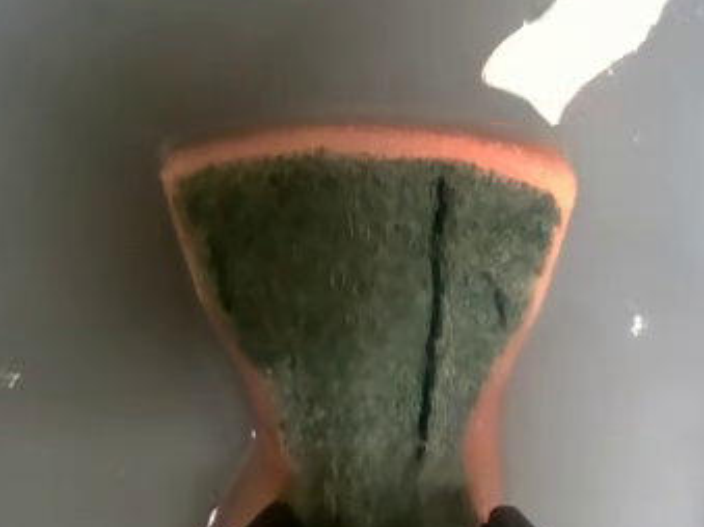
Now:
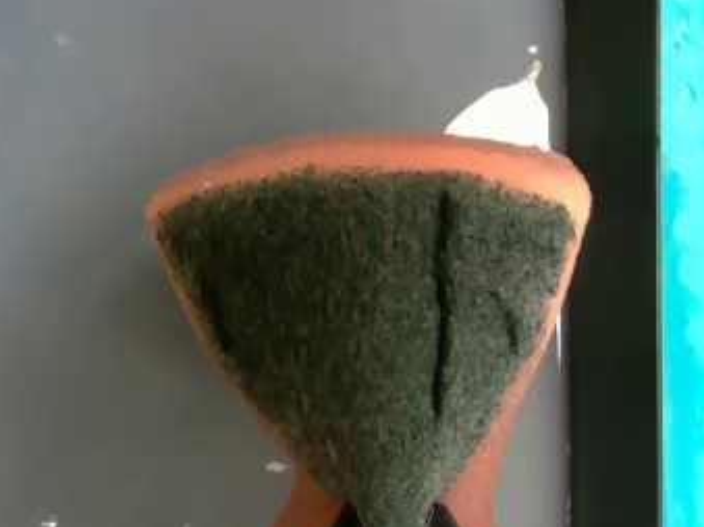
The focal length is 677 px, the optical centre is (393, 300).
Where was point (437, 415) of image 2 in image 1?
moved
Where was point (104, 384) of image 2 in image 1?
[57, 271]
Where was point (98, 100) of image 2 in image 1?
out of view
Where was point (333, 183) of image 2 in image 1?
moved
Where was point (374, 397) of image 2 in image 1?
moved
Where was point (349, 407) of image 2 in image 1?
moved
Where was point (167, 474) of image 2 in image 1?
[154, 425]
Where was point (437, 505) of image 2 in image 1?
on the gripper
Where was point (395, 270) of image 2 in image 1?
moved
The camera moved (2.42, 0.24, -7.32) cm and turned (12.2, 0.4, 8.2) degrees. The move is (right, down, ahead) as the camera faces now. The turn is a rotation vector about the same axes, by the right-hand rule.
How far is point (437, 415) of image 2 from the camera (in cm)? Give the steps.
In image 1: it moved, so can't triangulate
Depth by eye ≈ 8.8 cm
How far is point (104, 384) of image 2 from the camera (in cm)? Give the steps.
In image 1: (57, 271)
Lens distortion: small
With the camera's turn undone = (57, 271) rotated by (-12.2, -0.4, -8.2) degrees = (54, 466)
Parallax in y = 466 - 384 = 82 px
Pixels from centre = 466 - 300 = 166 px
Depth = (focal length * move down - pixels from centre * move ahead) / parallax = (677 * 0.24 - 166 * (-7.32)) / 82 = (162.48 - (-1215.12)) / 82 = 1377.6 / 82 = 16.8 cm
